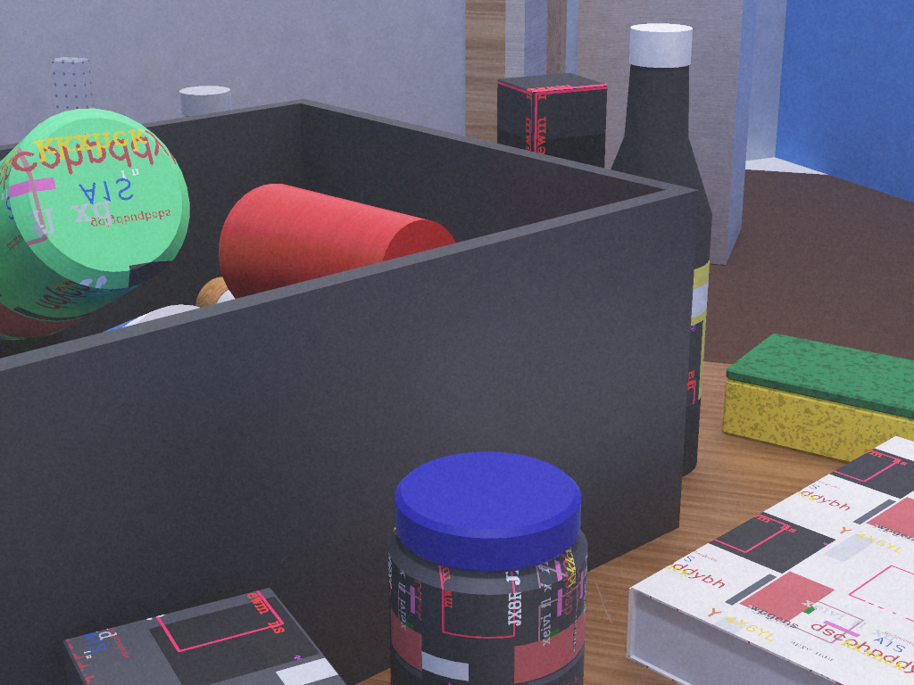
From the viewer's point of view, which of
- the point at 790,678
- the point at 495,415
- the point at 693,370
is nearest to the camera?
the point at 790,678

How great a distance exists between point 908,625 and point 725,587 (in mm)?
72

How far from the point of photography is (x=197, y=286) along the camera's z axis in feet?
2.680

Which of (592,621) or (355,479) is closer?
(355,479)

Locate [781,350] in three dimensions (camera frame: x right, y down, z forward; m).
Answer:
(0.187, 0.004, 0.813)

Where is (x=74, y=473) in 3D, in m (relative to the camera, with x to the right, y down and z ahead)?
(-0.123, 0.042, 0.455)

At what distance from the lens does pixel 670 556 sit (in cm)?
66.8

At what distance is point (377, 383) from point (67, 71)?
3.260m

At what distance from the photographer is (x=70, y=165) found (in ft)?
1.891

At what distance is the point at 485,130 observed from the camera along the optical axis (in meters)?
3.613

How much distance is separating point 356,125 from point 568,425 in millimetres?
262

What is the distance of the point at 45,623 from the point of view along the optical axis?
463 millimetres

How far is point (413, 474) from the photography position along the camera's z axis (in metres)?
0.466

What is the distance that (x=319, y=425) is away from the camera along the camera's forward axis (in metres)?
0.520

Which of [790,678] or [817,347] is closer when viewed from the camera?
[790,678]

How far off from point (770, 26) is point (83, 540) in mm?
5000

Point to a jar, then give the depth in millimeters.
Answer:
(487,573), 435 millimeters

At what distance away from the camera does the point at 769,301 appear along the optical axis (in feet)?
12.290
